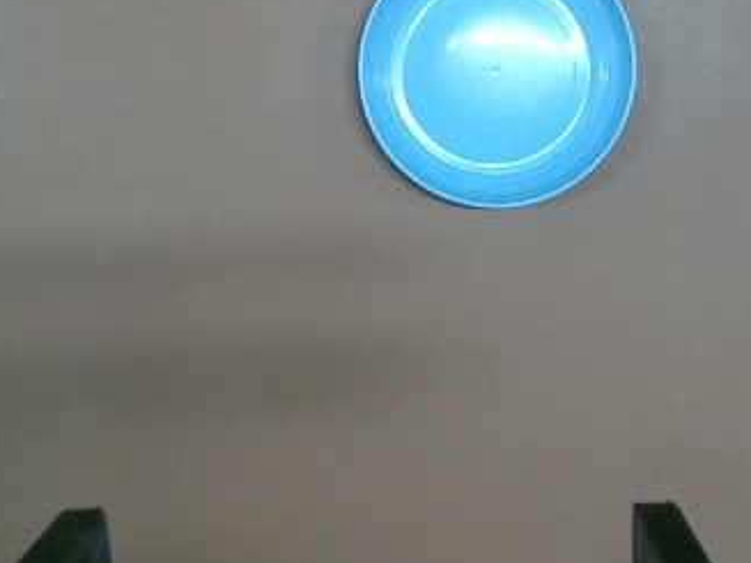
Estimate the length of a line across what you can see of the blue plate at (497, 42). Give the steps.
Actual size ≈ 19.7 cm
Edge pixels: (359, 68), (635, 68)
Size in pixels = 635 - 359 = 276 px
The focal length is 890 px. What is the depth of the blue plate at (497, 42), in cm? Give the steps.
Distance from the camera = focal length × actual size / size in pixels = 890 × 19.7 / 276 = 63.5 cm
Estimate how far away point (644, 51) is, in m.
0.66
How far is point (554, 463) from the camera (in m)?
0.69
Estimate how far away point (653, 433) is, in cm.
68.3
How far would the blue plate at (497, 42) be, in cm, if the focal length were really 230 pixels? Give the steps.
Distance from the camera = focal length × actual size / size in pixels = 230 × 19.7 / 276 = 16.4 cm
